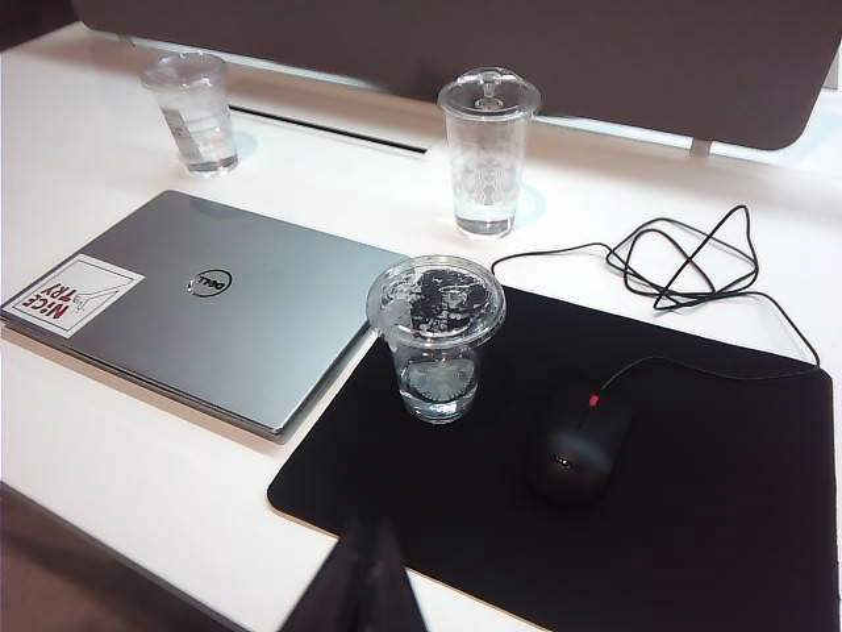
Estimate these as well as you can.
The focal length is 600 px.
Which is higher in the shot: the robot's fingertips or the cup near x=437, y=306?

The cup near x=437, y=306.

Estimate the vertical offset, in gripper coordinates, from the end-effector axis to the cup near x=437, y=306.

Down by 12.6cm.

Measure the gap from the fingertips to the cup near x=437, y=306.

Roughly 31.3cm.

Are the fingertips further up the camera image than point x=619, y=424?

No.

